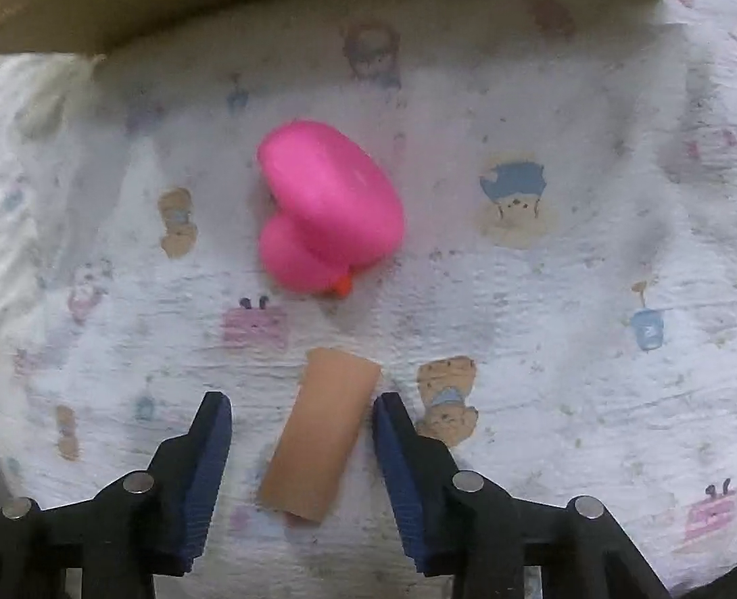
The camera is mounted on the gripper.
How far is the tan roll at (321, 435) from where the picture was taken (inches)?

Looks like 4.2 inches.

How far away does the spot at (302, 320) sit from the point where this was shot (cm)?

13.2 centimetres.

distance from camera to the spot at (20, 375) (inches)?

Around 6.5 inches.

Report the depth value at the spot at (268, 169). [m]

Approximately 0.101 metres.

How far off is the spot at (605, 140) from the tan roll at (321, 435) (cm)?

I'd say 11.8 centimetres.

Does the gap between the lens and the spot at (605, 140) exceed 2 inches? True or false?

true

